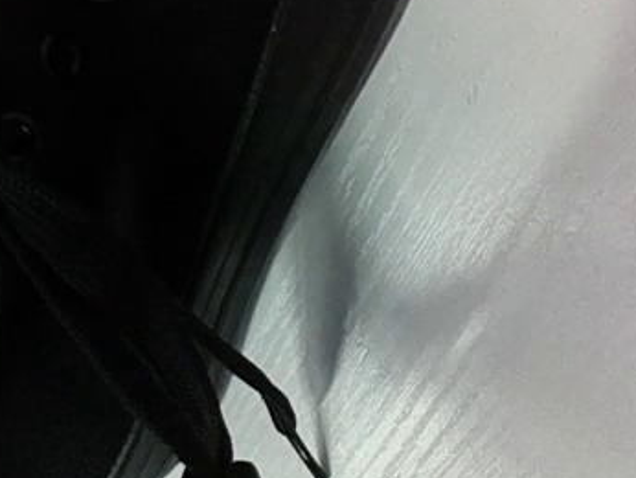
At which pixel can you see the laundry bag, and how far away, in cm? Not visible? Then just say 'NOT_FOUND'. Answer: NOT_FOUND
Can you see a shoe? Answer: Yes.
